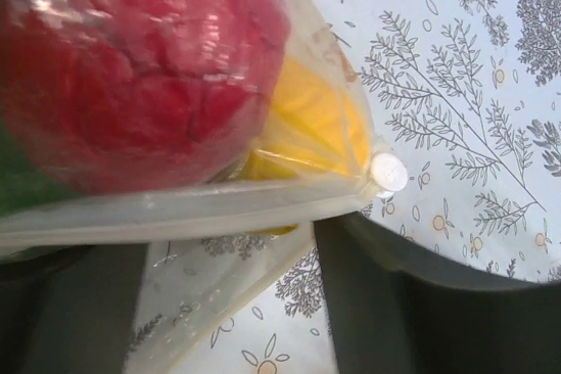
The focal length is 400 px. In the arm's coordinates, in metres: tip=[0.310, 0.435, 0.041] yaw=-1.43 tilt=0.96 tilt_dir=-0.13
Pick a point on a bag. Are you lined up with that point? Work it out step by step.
Bag: pixel (142, 81)
Where the gripper would land, going straight down: (230, 198)
Gap right in the image ≈ -0.041 m
Gap up in the image ≈ 0.028 m
Image right, in the arm's axes = (cos(yaw), sin(yaw)) = (cos(-1.43), sin(-1.43)) = (0.140, -0.990)
Image up, in the arm's axes = (-sin(yaw), cos(yaw)) = (0.990, 0.140)
Move = gap right * image right + gap up * image up = -0.041 * (0.140, -0.990) + 0.028 * (0.990, 0.140) = (0.022, 0.045) m
Target = tip + move = (0.310, 0.435) + (0.022, 0.045) = (0.332, 0.480) m
Length of the move = sqrt(0.022^2 + 0.045^2) = 0.050 m
Lined up (within 0.02 m)? 0.050 >= 0.02, so no
